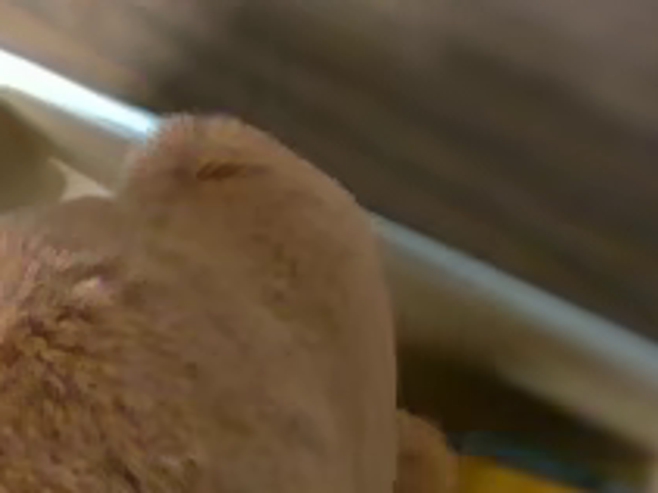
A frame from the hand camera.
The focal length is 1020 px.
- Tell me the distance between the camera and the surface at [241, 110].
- 245 mm
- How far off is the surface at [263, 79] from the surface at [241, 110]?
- 9 mm
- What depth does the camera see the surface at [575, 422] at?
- 238 mm
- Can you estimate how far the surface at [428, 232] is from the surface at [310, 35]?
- 53 mm
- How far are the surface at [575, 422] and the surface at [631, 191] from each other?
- 53 mm
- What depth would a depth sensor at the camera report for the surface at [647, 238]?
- 248 mm
